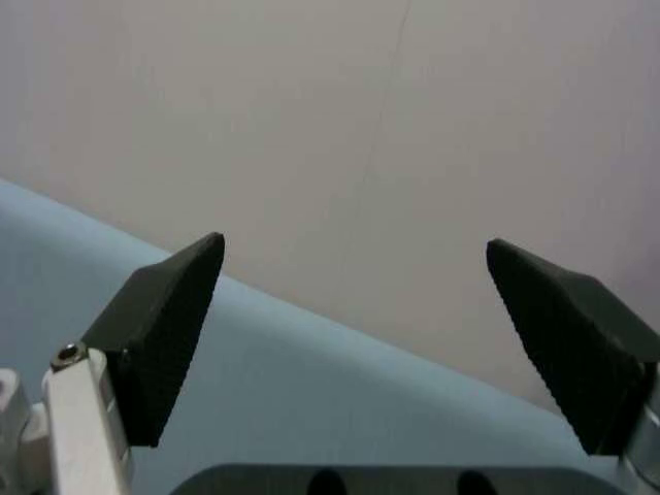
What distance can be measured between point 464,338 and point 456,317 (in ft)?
0.129

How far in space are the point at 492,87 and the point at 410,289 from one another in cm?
36.6

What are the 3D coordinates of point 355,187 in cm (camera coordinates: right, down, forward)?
(6.0, -9.9, 72.7)

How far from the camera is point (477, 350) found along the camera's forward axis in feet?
2.443

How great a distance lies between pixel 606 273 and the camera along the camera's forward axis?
2.383 feet

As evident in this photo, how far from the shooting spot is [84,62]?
2.092 feet

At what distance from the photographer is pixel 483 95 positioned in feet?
2.333

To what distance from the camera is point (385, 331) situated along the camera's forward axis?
737 mm

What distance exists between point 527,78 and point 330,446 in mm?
684

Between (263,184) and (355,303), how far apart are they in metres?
0.276

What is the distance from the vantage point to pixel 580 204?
0.722 meters

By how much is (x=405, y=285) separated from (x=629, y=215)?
19.58 inches

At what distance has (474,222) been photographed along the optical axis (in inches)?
28.68

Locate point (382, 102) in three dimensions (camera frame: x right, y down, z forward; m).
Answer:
(0.117, -0.233, 0.714)

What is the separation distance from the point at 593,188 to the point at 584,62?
0.201m

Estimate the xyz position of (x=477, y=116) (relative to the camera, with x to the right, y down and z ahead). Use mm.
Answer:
(322, -212, 714)

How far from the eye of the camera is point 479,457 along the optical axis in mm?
584

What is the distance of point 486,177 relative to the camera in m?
0.724
